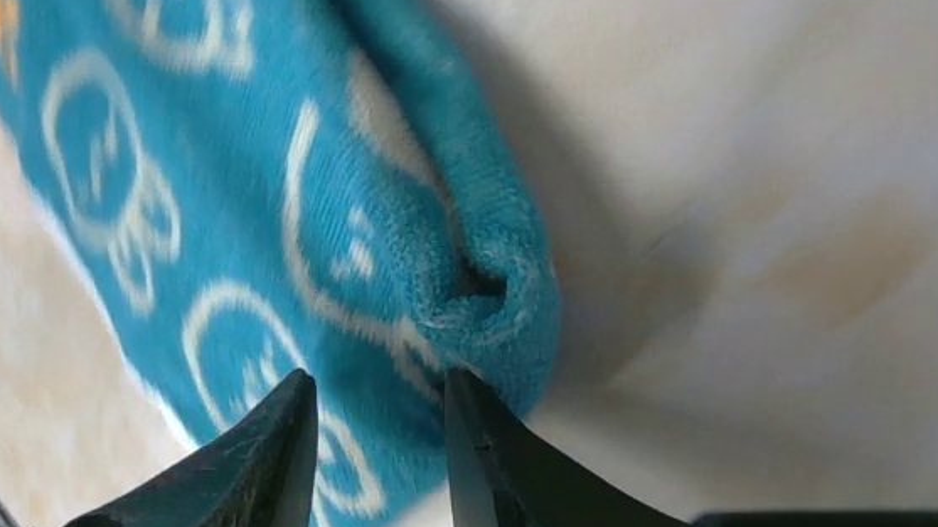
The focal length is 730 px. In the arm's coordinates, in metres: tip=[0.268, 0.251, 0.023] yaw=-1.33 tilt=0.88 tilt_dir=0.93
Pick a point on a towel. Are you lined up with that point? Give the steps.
Towel: at (223, 76)
Going straight down, the gripper lands at: (385, 382)
Error right in the image ≈ -0.040 m
Error up in the image ≈ 0.061 m
Image right, in the arm's axes = (cos(yaw), sin(yaw)) = (cos(-1.33), sin(-1.33)) = (0.238, -0.971)
Image up, in the arm's axes = (-sin(yaw), cos(yaw)) = (0.971, 0.238)
Move = error right · image right + error up · image up = -0.040 · (0.238, -0.971) + 0.061 · (0.971, 0.238) = (0.050, 0.053) m
New position = tip + move = (0.268, 0.251) + (0.050, 0.053) = (0.318, 0.304) m
Length of the move = √(0.050² + 0.053²) = 0.073 m
Lined up (within 0.02 m)? 0.073 ≥ 0.02, so no
